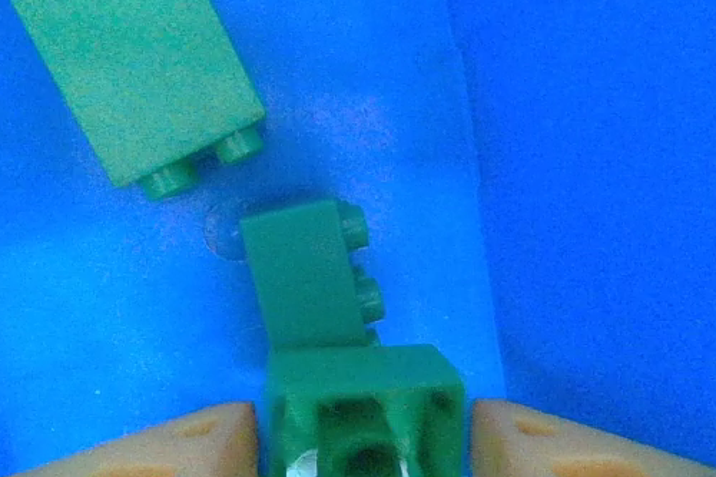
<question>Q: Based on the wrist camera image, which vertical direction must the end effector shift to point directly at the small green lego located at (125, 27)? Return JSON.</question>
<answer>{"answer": "up"}</answer>
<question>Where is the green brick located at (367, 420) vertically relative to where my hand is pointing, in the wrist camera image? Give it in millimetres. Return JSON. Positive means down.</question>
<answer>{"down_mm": -10}</answer>
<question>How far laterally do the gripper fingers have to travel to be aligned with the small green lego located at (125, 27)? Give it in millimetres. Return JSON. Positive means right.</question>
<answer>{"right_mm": -43}</answer>
